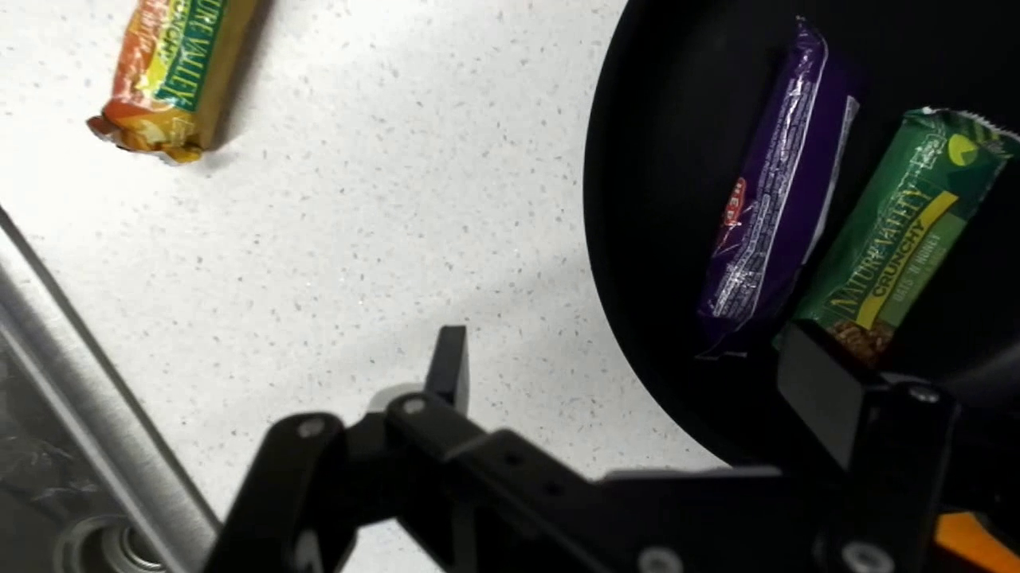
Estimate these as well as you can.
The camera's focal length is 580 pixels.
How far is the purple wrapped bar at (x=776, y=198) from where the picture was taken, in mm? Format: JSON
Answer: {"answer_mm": 242}
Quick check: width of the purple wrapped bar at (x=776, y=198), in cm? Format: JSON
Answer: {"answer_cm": 3.7}
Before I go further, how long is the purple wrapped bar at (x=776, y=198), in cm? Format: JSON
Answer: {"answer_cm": 12.7}
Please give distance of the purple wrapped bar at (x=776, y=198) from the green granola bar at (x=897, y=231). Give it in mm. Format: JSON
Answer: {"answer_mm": 55}
